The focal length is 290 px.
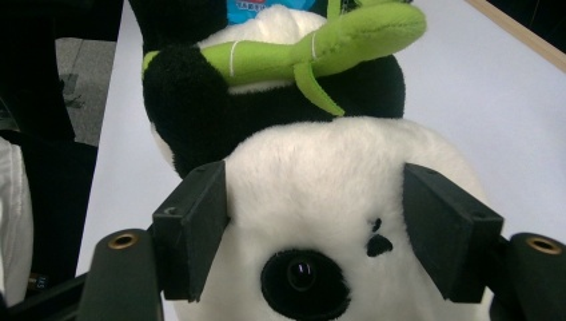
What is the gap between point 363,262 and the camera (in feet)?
0.300

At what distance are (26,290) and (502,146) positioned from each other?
424 mm

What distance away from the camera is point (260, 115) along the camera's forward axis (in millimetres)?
126

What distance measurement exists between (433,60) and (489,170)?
0.547 ft

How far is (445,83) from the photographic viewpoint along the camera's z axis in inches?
12.48

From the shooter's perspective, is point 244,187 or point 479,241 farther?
point 244,187

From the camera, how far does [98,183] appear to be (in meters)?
0.204

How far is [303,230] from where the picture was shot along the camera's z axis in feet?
0.290

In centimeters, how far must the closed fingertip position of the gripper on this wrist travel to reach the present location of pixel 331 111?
3.0

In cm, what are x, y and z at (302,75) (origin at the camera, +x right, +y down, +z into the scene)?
(0.8, -3.4, 11.5)

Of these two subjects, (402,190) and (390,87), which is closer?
(402,190)

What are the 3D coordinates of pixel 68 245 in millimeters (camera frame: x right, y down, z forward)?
(-197, 77, 264)

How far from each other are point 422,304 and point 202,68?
113mm

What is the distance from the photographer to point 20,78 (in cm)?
36.8

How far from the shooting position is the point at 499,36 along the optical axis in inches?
15.74

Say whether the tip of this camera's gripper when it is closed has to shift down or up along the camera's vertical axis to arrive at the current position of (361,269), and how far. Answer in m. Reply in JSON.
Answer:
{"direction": "down", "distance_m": 0.028}

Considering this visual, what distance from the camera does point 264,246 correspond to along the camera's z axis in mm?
92

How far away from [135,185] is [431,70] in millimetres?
327

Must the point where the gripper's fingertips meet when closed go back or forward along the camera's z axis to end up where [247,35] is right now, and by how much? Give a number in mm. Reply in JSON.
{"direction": "forward", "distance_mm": 21}

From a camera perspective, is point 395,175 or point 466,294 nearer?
point 466,294

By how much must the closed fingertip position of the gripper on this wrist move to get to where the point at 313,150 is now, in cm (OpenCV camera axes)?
(0.2, -1.0, -0.5)

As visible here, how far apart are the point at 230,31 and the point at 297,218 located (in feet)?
0.326

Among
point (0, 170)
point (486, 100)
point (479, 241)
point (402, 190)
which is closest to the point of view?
point (479, 241)

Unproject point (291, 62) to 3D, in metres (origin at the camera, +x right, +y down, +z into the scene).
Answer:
(0.003, -0.040, 0.118)

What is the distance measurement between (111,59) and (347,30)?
1641 millimetres

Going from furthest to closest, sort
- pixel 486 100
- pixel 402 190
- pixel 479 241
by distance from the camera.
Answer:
pixel 486 100 → pixel 402 190 → pixel 479 241

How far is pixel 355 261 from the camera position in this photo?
0.093 meters
